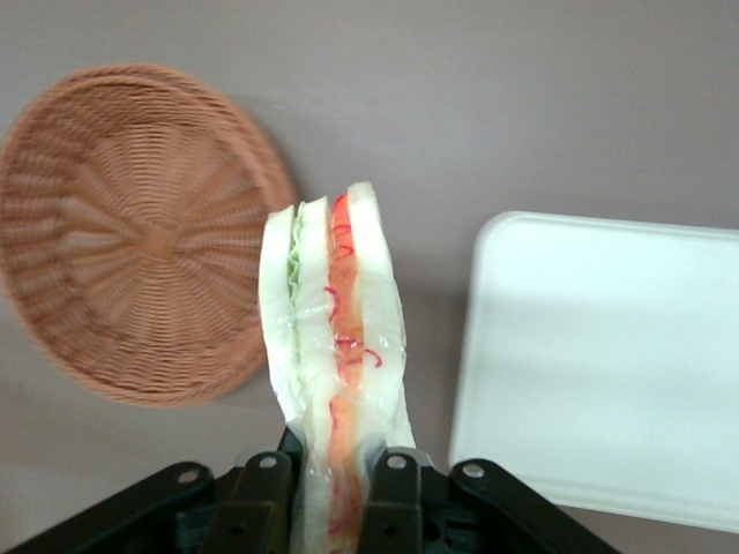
- Can you tell me which is farther away, the sandwich at pixel column 333, row 346 or the surface at column 639, row 37?
A) the surface at column 639, row 37
B) the sandwich at pixel column 333, row 346
- A)
- How far is the sandwich at pixel column 333, row 346 to the surface at column 659, row 256?
A) 20.0 cm
B) 34.9 cm
- B)
- Let me know whether the surface at column 32, row 465 is farther from the camera than 30 cm.
A) Yes
B) No
- A)
- What's the z-distance of the surface at column 386, row 362 from the camera?
A) 14.4 cm
B) 29.5 cm
- A)
- please estimate depth for the surface at column 703, row 94
A) 35.6 cm
B) 70.6 cm
C) 9.0 cm
D) 17.9 cm
- A)
- the surface at column 45, row 382 or the surface at column 443, row 519 nearer to camera
A) the surface at column 443, row 519
B) the surface at column 45, row 382
- A)
- what is distance of the surface at column 659, row 256 to the camera
A) 72.0 cm
B) 37.7 cm
C) 137.5 cm
- B)
